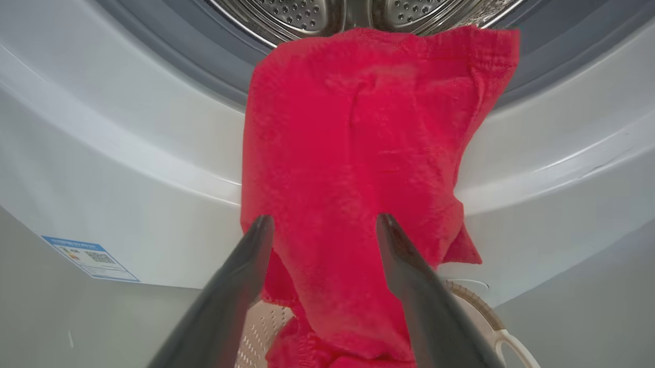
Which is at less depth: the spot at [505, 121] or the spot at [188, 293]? The spot at [505, 121].
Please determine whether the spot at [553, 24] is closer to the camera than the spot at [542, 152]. Yes.
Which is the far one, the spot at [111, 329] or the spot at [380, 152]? The spot at [111, 329].
